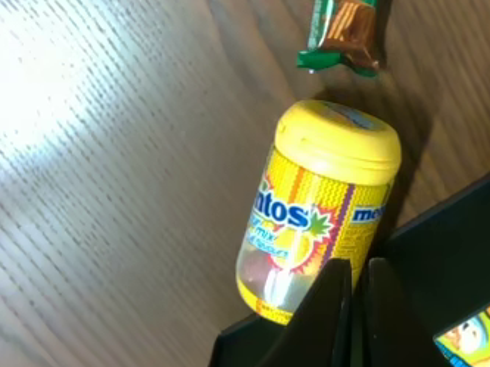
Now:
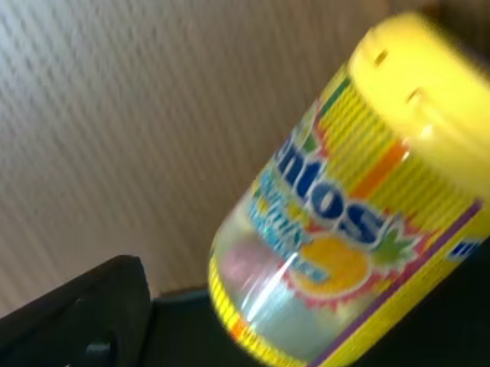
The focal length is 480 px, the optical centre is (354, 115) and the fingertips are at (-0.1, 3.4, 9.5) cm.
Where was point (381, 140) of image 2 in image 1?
[292, 169]
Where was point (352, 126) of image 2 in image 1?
[279, 168]
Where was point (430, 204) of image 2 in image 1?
[326, 194]
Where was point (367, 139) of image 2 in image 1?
[286, 172]
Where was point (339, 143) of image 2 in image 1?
[275, 179]
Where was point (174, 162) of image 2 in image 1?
[205, 233]
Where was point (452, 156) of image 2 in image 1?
[328, 166]
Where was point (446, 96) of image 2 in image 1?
[317, 137]
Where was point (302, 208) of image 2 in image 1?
[269, 220]
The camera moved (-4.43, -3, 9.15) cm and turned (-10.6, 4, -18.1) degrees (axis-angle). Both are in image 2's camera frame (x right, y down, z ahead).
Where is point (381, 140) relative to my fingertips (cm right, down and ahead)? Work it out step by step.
Match in image 1: (292, 169)
Lens distortion: small
Corrected for the turn = (292, 169) rotated by (10.6, -4, 18.1) degrees = (258, 54)
Parallax in x = 258 − 381 = -123 px
Pixels from centre = 258 − 354 = -96 px
Depth = (focal length × move right − pixels from centre × move ahead) / parallax = (480 × (-4.43) − (-96) × 9.15) / (-123) = (-2126.4 − (-878.4)) / (-123) = -1248 / (-123) = 10.1 cm
Right of the camera = (x − centre x) × depth / focal length = (381 − 354) × 10.1 / 480 = 0.6 cm
Down from the camera = (y − centre y) × depth / focal length = (140 − 115) × 10.1 / 480 = 0.5 cm
From the fingertips = (right, down, depth) − fingertips = (0.6, 0.5, 10.1) − (-0.1, 3.4, 9.5) = (0.7, -2.9, 0.6) cm
Between the fingers? no
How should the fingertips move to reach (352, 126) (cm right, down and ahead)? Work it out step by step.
Match in image 1: (279, 168)
Lens distortion: small
Corrected for the turn = (279, 168) rotated by (10.6, -4, 18.1) degrees = (246, 49)
Parallax in x = 246 − 352 = -106 px
Pixels from centre = 246 − 354 = -108 px
Depth = (focal length × move right − pixels from centre × move ahead) / parallax = (480 × (-4.43) − (-108) × 9.15) / (-106) = (-2126.4 − (-988.2)) / (-106) = -1138.2 / (-106) = 10.7 cm
Right of the camera = (x − centre x) × depth / focal length = (352 − 354) × 10.7 / 480 = 0.0 cm
Down from the camera = (y − centre y) × depth / focal length = (126 − 115) × 10.7 / 480 = 0.2 cm
From the fingertips = (right, down, depth) − fingertips = (0.0, 0.2, 10.7) − (-0.1, 3.4, 9.5) = (0.1, -3.2, 1.2) cm
Between the fingers? no
